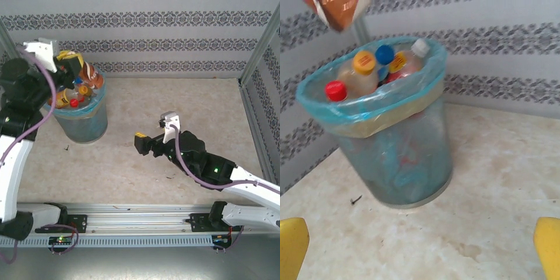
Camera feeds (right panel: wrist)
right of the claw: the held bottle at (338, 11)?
No.
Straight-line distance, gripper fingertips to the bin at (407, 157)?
31.2 centimeters.
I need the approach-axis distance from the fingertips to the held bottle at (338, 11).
17.6 centimeters.
